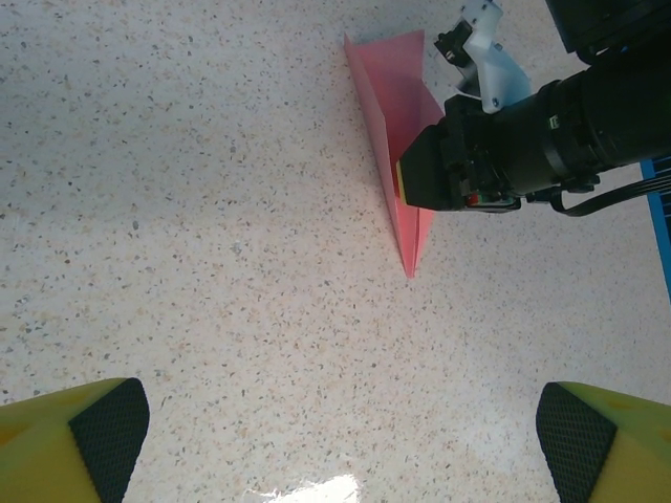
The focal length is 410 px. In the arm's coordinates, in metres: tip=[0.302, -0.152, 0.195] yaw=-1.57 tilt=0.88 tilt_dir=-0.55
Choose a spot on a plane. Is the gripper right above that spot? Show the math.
Plane: at (386, 84)
Where the gripper would land: (179, 368)
Error right in the image ≈ 0.149 m
Error up in the image ≈ 0.241 m
Image right, in the arm's axes = (cos(yaw), sin(yaw)) = (cos(-1.57), sin(-1.57)) = (0.001, -1.000)
Image up, in the arm's axes = (-sin(yaw), cos(yaw)) = (1.000, 0.001)
Move = error right * image right + error up * image up = 0.149 * (0.001, -1.000) + 0.241 * (1.000, 0.001) = (0.241, -0.149) m
Target = tip + move = (0.302, -0.152) + (0.241, -0.149) = (0.543, -0.301) m
Distance to move = sqrt(0.241^2 + (-0.149)^2) = 0.283 m
Lined up (within 0.02 m)? 0.283 >= 0.02, so no
